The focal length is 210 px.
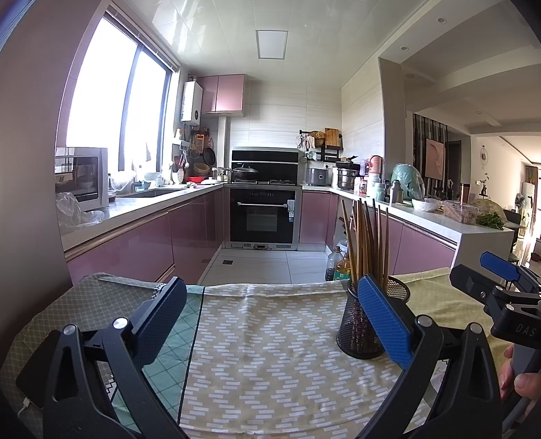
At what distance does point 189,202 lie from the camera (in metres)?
1.363

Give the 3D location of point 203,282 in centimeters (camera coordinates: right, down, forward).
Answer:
(-57.1, 53.9, 171.4)

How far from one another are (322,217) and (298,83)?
1.911m

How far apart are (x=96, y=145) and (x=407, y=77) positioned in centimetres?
328.6

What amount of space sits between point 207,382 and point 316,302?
0.235m

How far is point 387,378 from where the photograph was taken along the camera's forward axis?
0.180m

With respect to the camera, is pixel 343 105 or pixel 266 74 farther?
pixel 343 105

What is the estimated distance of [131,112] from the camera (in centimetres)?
138.5

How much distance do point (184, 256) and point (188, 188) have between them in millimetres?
626

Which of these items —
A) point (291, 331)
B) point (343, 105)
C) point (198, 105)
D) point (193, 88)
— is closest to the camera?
point (291, 331)

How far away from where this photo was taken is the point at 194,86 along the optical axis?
6.732 feet

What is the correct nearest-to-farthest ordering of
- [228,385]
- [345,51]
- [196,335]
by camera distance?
[228,385], [196,335], [345,51]

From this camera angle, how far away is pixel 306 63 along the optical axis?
6.355 feet

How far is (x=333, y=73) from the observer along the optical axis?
2121mm

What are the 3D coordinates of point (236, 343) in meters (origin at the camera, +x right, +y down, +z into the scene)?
(-0.047, 0.172, 0.258)

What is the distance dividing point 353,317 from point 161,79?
2603mm

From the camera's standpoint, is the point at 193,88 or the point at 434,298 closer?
the point at 434,298

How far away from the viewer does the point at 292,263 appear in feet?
7.184

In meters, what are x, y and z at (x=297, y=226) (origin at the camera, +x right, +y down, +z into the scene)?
(0.309, 0.082, 2.453)

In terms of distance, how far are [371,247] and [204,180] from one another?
7.630 ft

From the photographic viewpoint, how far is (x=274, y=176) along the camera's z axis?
2693mm

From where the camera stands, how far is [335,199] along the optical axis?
223.9 cm
